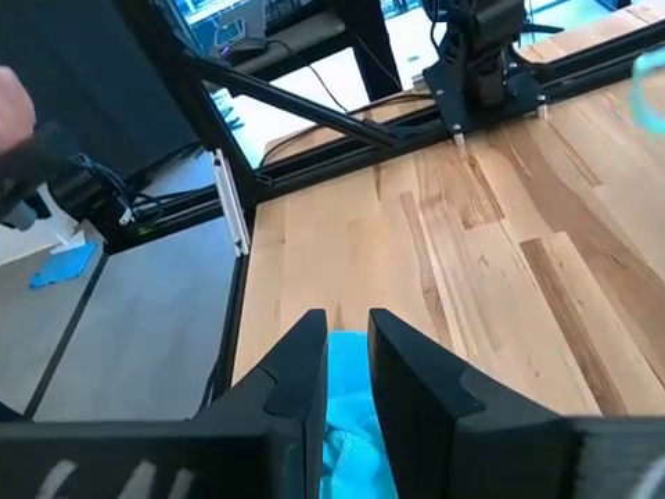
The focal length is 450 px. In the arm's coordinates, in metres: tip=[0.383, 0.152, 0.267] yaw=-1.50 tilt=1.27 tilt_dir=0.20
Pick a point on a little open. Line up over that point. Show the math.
Little open: at (349, 340)
Where the gripper would land: below the picture
Error right in the picture ~ -0.075 m
Error up in the picture ~ 0.209 m
Picture right, in the arm's axes = (cos(yaw), sin(yaw)) = (cos(-1.50), sin(-1.50)) = (0.071, -0.997)
Picture up, in the arm's axes = (-sin(yaw), cos(yaw)) = (0.997, 0.071)
Move = error right * picture right + error up * picture up = -0.075 * (0.071, -0.997) + 0.209 * (0.997, 0.071) = (0.203, 0.090) m
Goal = tip + move = (0.383, 0.152) + (0.203, 0.090) = (0.586, 0.242) m
Distance to move = sqrt(0.203**2 + 0.090**2) = 0.222 m
Lined up already (within 0.02 m)? 0.222 >= 0.02, so no
